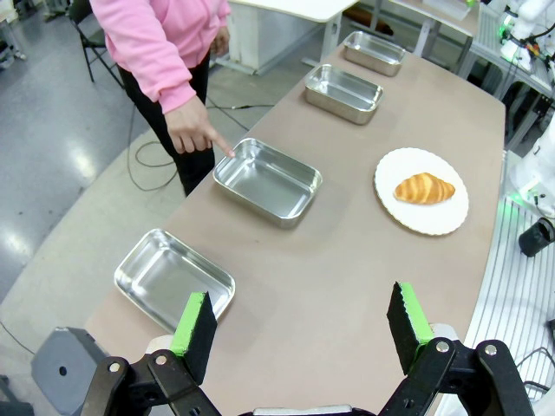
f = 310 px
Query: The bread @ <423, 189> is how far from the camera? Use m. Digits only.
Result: 0.591
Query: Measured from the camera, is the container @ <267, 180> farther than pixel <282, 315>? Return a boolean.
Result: True
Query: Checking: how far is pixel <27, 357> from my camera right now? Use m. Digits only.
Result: 1.148
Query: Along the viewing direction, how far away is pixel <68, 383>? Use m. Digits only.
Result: 0.732
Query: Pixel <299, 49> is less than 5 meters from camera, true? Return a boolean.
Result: True
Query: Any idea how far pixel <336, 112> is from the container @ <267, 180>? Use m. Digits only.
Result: 0.267
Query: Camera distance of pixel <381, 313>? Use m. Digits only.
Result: 0.505
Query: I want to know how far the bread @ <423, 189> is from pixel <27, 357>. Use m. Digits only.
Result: 1.898
